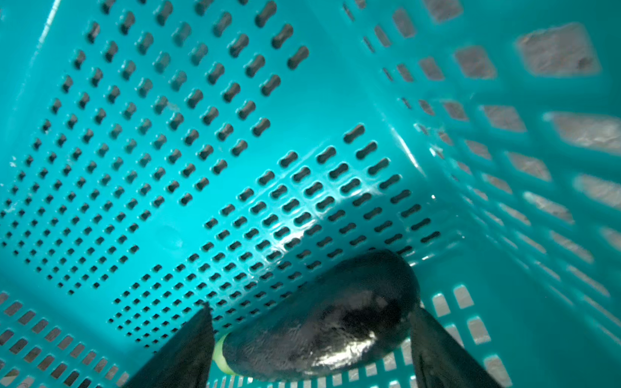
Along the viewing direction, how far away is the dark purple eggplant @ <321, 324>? 11.7 centimetres or so.
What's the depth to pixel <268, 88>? About 10.5 centimetres from the camera.
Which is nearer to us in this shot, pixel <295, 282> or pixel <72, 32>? Closer: pixel <72, 32>
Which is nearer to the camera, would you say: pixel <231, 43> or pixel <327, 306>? Pixel <231, 43> is in front.
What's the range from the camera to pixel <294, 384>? 16.2 centimetres or so.
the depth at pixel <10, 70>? About 11.3 centimetres.
